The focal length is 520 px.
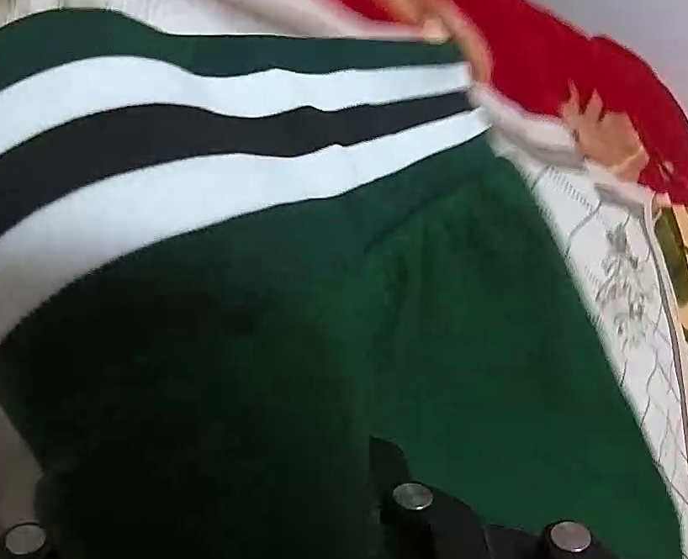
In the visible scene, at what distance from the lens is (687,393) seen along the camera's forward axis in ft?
1.698

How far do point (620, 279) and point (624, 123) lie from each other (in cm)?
28.7

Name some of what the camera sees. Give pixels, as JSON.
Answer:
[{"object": "dark green garment", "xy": [457, 296]}]

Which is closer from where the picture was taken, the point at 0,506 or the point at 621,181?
the point at 0,506

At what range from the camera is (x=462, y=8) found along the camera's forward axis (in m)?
0.389

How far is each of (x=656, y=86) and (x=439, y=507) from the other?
3.542 feet

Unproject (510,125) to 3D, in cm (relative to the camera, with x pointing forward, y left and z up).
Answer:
(38.2, -13.4, 12.0)

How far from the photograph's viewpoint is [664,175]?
712 mm

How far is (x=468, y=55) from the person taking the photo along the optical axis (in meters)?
0.368

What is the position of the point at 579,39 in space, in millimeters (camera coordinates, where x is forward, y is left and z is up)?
(617, -341, 331)

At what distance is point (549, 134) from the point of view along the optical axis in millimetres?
424

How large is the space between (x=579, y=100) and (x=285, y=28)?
418 mm

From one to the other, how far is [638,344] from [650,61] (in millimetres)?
1022

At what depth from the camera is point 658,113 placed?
798 millimetres

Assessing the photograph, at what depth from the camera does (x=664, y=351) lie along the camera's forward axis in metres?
0.484

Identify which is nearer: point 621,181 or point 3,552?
point 3,552

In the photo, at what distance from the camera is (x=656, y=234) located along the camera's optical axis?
58.5cm

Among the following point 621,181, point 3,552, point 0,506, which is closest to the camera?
point 3,552
